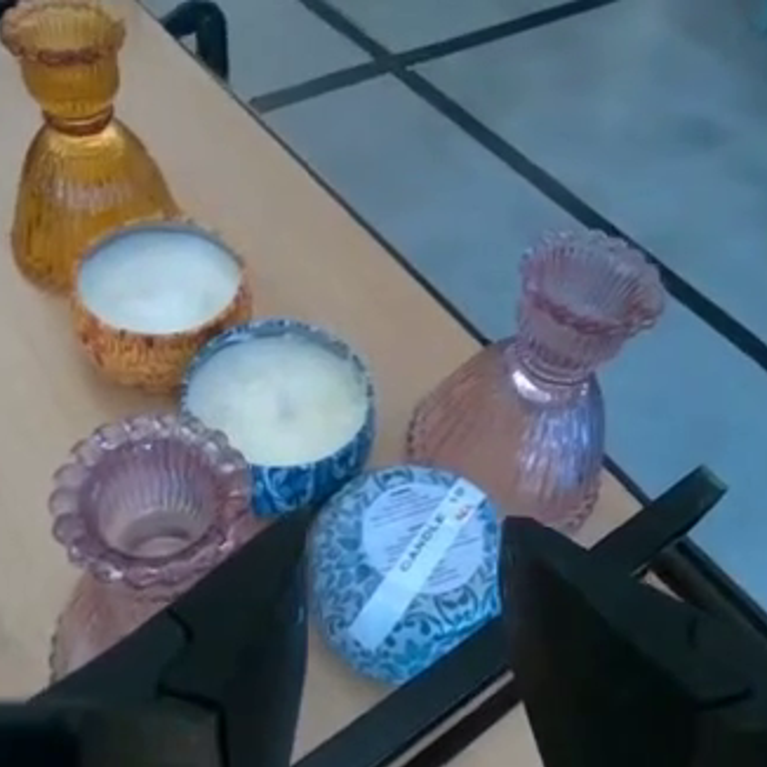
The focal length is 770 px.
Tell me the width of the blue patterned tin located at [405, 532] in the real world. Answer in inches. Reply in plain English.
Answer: 2.3 in, roughly.
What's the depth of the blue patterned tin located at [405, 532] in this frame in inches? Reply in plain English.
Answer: Somewhere near 8.3 in.
